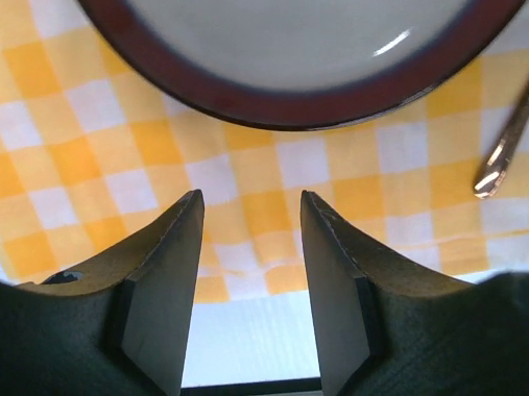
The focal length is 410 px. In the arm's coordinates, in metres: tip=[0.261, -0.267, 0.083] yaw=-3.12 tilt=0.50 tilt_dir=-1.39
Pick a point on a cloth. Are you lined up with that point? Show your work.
Cloth: at (68, 153)
Spot straight below the gripper: (263, 139)
Gap right in the picture: about -0.104 m
Gap up in the picture: about -0.010 m
Picture right, in the arm's axes = (cos(yaw), sin(yaw)) = (cos(-3.12), sin(-3.12)) = (-1.000, -0.022)
Picture up, in the arm's axes = (-sin(yaw), cos(yaw)) = (0.022, -1.000)
Move = gap right * picture right + gap up * picture up = -0.104 * (-1.000, -0.022) + (-0.010) * (0.022, -1.000) = (0.104, 0.012) m
Target = tip + move = (0.261, -0.267) + (0.104, 0.012) = (0.365, -0.255) m
Length of the move = sqrt(0.104^2 + 0.012^2) = 0.105 m
Lined up (within 0.02 m)? 0.105 >= 0.02, so no
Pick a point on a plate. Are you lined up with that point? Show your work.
Plate: at (284, 13)
Spot straight below the gripper: (263, 139)
Gap right in the picture: about 0.009 m
Gap up in the picture: about 0.062 m
Picture right, in the arm's axes = (cos(yaw), sin(yaw)) = (cos(-3.12), sin(-3.12)) = (-1.000, -0.022)
Picture up, in the arm's axes = (-sin(yaw), cos(yaw)) = (0.022, -1.000)
Move = gap right * picture right + gap up * picture up = 0.009 * (-1.000, -0.022) + 0.062 * (0.022, -1.000) = (-0.008, -0.062) m
Target = tip + move = (0.261, -0.267) + (-0.008, -0.062) = (0.253, -0.329) m
Length of the move = sqrt((-0.008)^2 + (-0.062)^2) = 0.063 m
Lined up (within 0.02 m)? 0.063 >= 0.02, so no
